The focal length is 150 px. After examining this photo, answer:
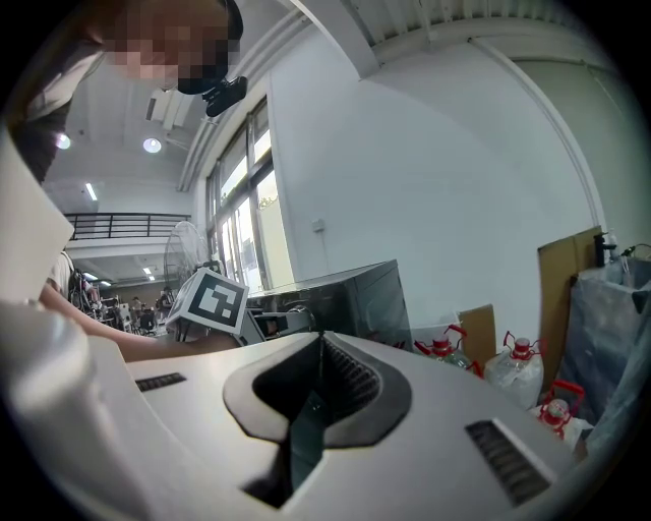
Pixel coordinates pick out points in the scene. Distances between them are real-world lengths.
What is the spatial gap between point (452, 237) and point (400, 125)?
79.3 centimetres

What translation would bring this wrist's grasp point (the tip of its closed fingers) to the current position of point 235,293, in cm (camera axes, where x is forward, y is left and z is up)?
(6.0, 10.3, 1.1)

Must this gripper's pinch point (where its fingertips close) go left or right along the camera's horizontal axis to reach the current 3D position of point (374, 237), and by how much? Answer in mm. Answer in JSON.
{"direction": "right", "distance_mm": 313}

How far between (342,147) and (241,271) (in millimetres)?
2468

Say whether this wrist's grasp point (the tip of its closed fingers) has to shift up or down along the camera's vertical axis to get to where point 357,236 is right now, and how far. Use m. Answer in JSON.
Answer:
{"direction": "up", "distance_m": 0.204}

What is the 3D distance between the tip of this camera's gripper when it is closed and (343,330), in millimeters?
160

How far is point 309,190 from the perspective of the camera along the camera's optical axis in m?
1.205

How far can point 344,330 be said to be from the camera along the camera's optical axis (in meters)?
0.246

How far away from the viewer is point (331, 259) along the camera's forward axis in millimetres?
1139

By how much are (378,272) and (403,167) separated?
0.791 metres

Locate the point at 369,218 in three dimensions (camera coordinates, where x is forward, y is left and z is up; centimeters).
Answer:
(95.2, -27.8, 26.3)

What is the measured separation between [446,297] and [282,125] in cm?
217.6

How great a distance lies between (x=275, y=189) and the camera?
6.421 ft

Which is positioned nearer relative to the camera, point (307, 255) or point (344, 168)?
point (344, 168)

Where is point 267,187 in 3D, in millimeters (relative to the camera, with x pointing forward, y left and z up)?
(2074, 883, 1059)

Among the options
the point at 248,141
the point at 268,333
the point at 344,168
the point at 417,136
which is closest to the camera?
the point at 268,333

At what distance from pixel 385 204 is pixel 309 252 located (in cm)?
67.8

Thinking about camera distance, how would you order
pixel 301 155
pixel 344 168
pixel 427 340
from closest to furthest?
pixel 427 340, pixel 344 168, pixel 301 155

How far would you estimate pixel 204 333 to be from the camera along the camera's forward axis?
0.438ft

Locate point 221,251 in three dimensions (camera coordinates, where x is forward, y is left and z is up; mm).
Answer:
(2909, 2254, 154)

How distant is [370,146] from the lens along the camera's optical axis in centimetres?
89.3

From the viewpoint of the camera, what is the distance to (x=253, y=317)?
0.556 ft

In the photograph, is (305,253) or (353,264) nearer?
(353,264)

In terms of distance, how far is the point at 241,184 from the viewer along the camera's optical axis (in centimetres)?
228.6

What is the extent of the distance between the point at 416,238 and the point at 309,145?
1173 mm

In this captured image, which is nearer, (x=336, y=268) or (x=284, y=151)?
(x=336, y=268)

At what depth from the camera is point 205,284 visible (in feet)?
0.483
